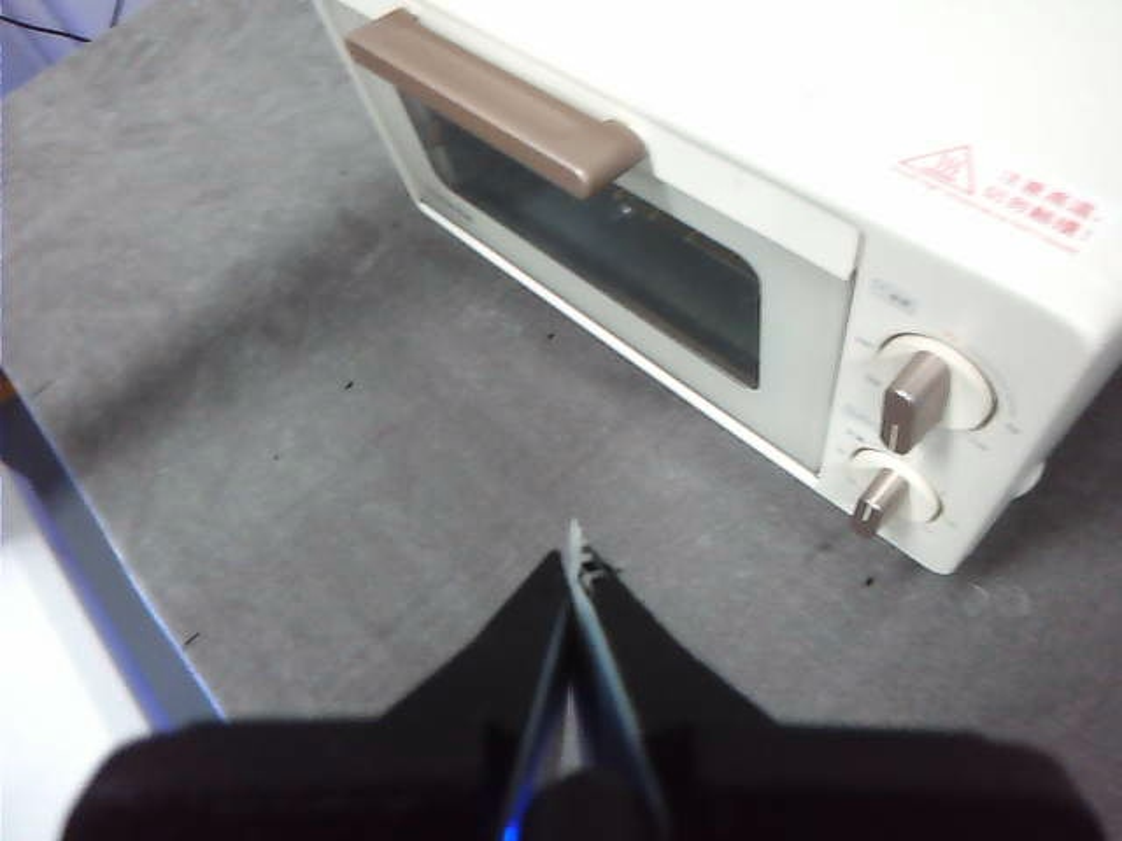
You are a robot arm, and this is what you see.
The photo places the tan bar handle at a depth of 0.26 meters.
